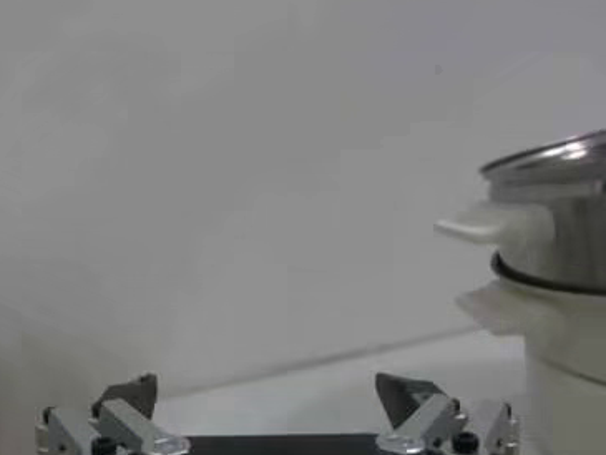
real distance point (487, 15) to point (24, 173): 59.7 cm
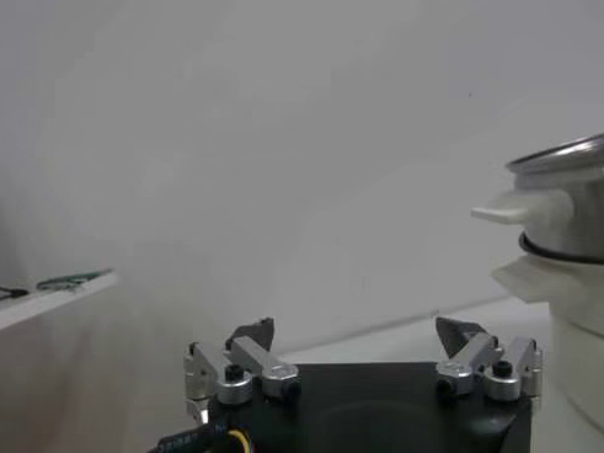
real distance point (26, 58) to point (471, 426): 82.0 cm
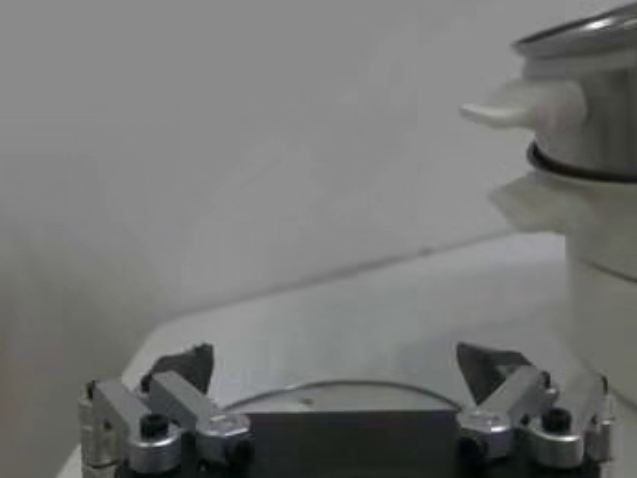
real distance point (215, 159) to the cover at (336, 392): 32.4 cm
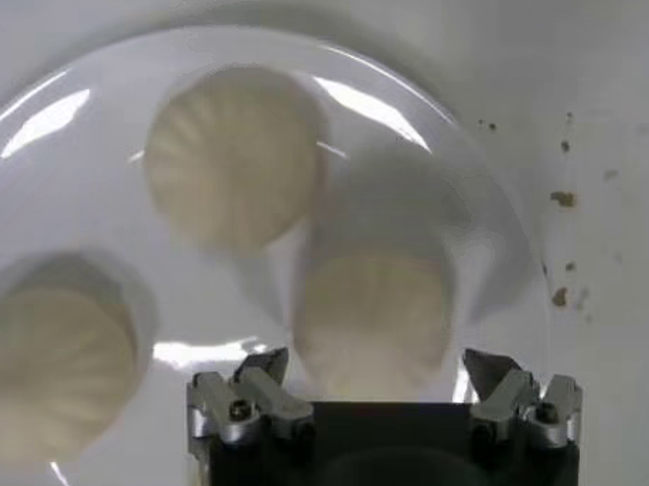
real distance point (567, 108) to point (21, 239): 29.7 cm
